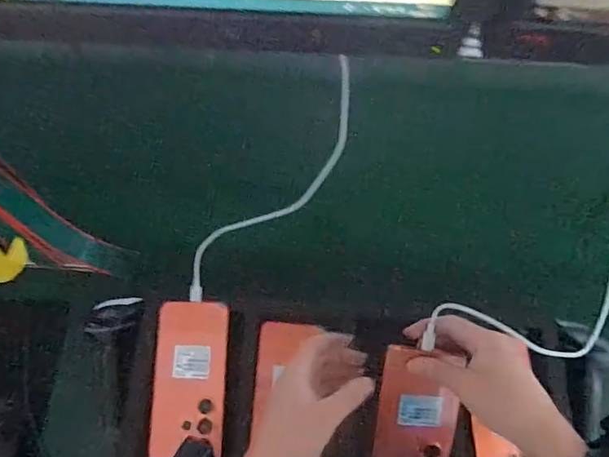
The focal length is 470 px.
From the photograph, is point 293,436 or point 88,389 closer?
point 293,436

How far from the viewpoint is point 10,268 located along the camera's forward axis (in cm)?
43.1

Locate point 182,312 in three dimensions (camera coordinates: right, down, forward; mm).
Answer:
(-141, 96, 537)

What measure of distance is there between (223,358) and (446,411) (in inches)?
9.45

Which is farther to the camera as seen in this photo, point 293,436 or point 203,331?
point 203,331

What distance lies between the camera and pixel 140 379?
1.732 ft

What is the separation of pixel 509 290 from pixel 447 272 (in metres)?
0.075

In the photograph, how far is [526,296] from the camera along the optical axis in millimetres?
583

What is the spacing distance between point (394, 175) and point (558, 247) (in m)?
0.206

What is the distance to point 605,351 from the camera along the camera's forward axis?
0.584 metres

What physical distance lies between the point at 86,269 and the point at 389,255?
407 mm

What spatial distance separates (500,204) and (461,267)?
0.089 meters

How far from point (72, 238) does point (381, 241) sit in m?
0.407

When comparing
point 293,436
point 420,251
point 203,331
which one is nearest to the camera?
point 293,436

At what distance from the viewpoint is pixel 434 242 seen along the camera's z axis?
59.1cm

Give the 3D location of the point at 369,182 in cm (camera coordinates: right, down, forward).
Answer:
(7.9, -5.6, 57.5)

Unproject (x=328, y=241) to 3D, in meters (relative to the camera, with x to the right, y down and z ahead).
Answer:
(0.030, 0.016, 0.588)

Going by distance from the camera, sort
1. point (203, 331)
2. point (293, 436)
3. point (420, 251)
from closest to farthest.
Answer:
point (293, 436) → point (203, 331) → point (420, 251)

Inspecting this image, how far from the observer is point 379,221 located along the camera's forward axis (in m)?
0.584

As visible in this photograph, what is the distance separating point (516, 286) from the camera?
23.04 inches

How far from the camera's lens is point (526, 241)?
574 mm

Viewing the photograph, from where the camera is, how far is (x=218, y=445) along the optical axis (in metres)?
0.502

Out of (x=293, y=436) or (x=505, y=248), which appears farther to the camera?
(x=505, y=248)
